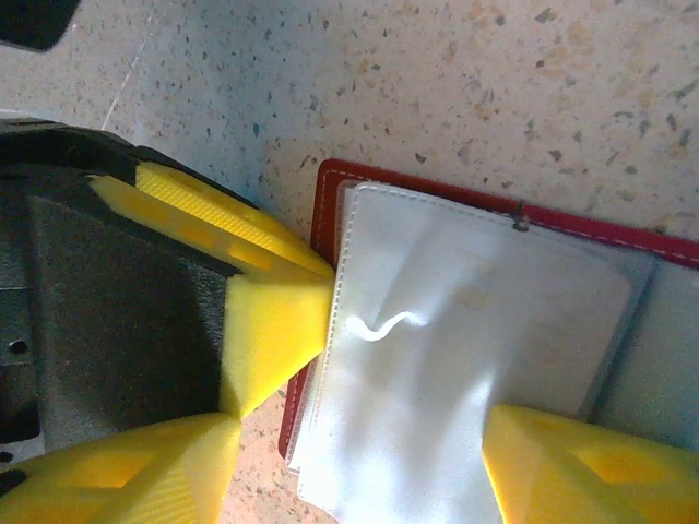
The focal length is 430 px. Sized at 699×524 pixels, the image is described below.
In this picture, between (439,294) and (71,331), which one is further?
(439,294)

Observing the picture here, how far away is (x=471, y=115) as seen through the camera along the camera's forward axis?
0.09 meters

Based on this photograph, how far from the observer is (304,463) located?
136mm

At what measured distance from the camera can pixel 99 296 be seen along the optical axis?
75 mm

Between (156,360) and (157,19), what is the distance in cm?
15.1

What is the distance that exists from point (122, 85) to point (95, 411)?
6.62 inches

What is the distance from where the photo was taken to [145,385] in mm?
83

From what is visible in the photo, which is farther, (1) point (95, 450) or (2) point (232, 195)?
(2) point (232, 195)

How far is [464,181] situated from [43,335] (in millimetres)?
91

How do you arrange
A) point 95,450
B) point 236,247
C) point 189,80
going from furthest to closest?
1. point 189,80
2. point 236,247
3. point 95,450

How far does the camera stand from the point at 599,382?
0.283 feet

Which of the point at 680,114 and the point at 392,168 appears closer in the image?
the point at 680,114

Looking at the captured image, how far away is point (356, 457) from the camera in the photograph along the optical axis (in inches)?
4.81

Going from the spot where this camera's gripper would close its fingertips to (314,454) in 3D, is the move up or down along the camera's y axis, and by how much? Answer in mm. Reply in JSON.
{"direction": "down", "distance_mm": 24}

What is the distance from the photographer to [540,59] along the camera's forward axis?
0.08 meters

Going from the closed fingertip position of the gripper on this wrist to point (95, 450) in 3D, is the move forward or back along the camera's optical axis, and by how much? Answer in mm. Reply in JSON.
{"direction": "back", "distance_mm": 22}

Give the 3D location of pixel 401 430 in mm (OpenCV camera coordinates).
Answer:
(13, 43, 113)

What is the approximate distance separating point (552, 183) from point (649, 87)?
0.02 meters

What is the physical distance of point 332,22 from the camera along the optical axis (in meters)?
0.11

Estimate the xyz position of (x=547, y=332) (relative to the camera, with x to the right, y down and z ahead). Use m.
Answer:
(0.042, 0.014, 0.091)

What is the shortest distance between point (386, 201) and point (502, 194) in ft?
0.09

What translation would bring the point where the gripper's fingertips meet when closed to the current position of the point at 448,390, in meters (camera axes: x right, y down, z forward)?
(0.022, -0.005, 0.010)

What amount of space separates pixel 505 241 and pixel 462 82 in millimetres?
37

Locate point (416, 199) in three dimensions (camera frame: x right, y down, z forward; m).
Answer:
(0.015, -0.016, 0.099)

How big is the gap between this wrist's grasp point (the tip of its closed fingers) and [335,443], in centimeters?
3.8

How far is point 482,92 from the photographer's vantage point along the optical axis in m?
0.09

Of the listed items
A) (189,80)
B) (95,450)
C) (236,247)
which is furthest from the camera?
(189,80)
